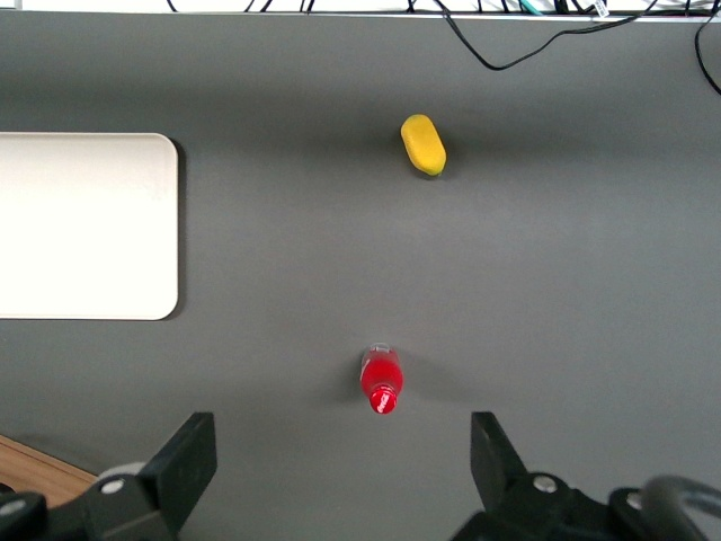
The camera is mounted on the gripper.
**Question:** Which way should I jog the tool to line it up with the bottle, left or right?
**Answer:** The answer is right.

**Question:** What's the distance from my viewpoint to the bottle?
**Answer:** It's roughly 47.8 cm from the lens.

